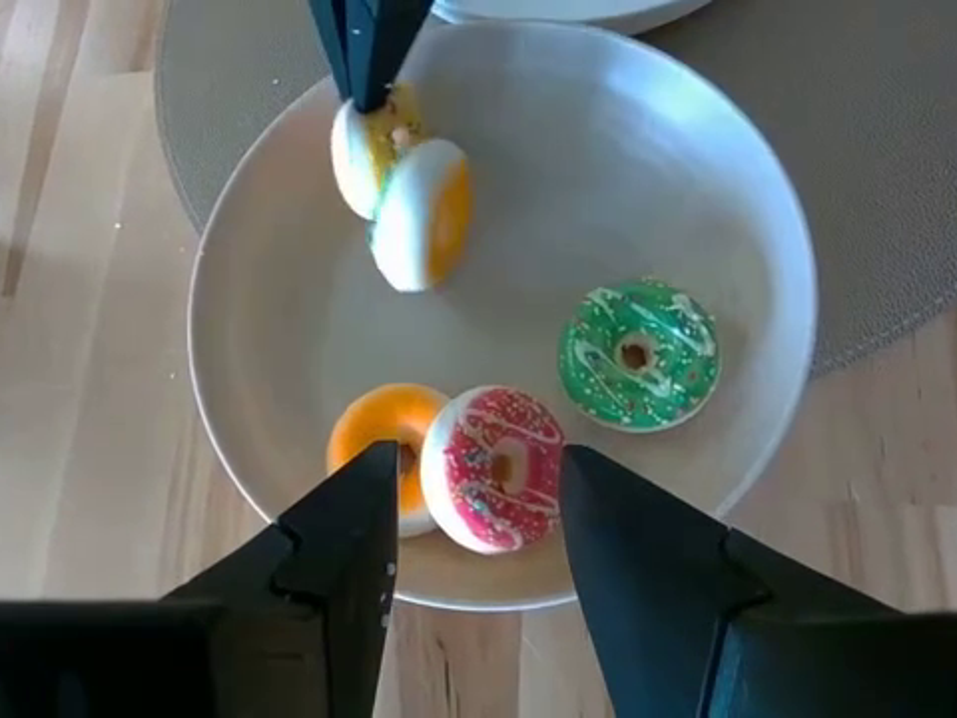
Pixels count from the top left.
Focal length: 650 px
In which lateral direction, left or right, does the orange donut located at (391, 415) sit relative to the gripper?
Left.
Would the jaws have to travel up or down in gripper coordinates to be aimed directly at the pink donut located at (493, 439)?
Down.
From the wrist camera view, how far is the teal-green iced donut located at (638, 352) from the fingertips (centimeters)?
10.9 cm.
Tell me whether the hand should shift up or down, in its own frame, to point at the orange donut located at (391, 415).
Down.
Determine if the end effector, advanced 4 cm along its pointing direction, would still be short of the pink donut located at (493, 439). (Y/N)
Y.
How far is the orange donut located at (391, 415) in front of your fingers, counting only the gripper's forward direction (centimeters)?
8.9 cm.
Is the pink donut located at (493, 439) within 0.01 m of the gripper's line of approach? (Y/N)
N.
